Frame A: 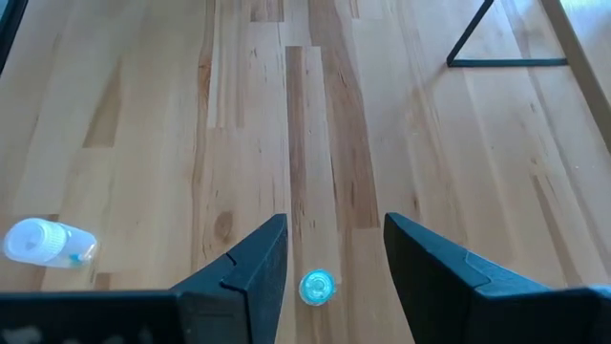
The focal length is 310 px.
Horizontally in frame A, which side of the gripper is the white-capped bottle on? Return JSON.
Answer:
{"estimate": "left"}
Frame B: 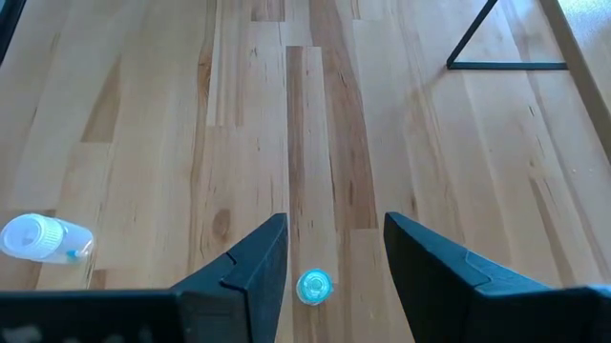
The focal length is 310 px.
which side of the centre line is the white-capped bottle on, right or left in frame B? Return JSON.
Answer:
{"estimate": "left"}
